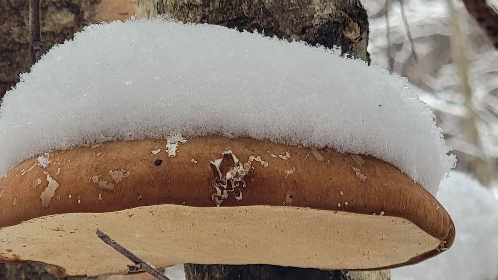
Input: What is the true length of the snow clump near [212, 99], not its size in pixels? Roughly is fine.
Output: 16 centimetres
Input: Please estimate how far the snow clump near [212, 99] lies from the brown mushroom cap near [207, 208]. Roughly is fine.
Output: 4 centimetres
